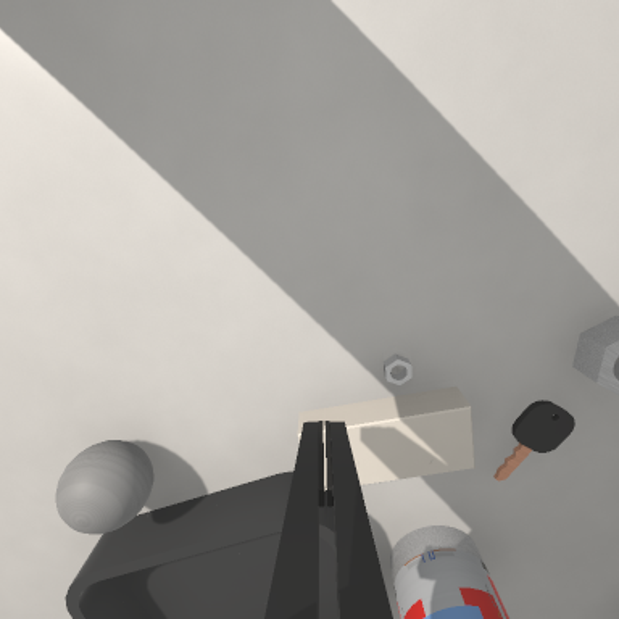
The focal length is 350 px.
Question: lateral offset of the nut at <402, 374> from the gripper fingers? Use a full sentence.
Answer: Laterally, the nut at <402, 374> lies away from the gripper tips by 41 millimetres right.

Question: How much must you move, and which ways, to put your fingers on the ball at <103, 487>? Use a full sentence.
Answer: The move that takes the tool tip to the ball at <103, 487>, in its own frame, is 101 millimetres left, 42 millimetres down and 13 millimetres forward.

Question: whats the distance to point <28, 606> from the gripper fingers
Use a full sentence.
Answer: The separation between the fingertips and point <28, 606> measures 273 millimetres.

Question: How much more must the gripper move forward for its fingers to be level with the tray at <203, 576>? Use a full sentence.
Answer: Looking down the gripper's axis, the fingertips are behind the tray at <203, 576> by 47 millimetres.

Question: Am I, at my fingertips, closer than 26 millimetres to the box at <403, 434>?
Answer: No.

